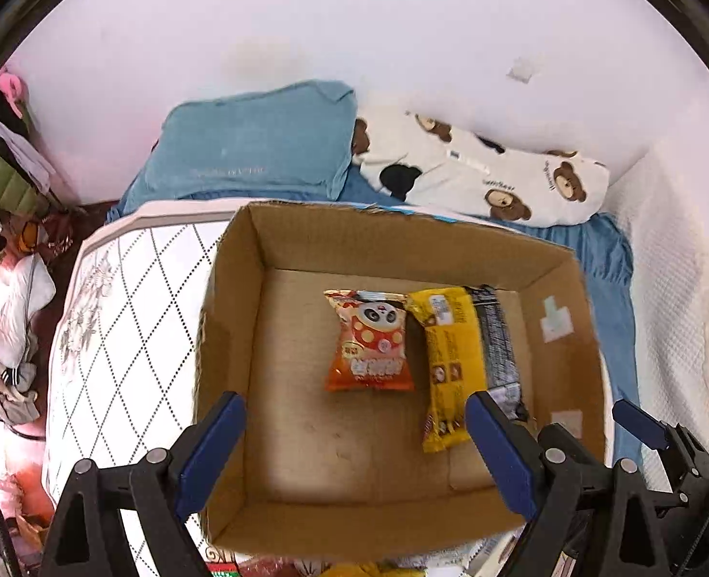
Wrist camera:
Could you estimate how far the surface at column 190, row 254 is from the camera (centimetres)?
30 cm

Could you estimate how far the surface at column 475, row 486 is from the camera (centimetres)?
24 cm

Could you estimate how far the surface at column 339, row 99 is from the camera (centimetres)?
81 cm

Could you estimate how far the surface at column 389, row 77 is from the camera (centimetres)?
78 cm

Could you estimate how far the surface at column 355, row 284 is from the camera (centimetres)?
31 cm

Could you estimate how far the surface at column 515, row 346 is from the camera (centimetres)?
31 cm

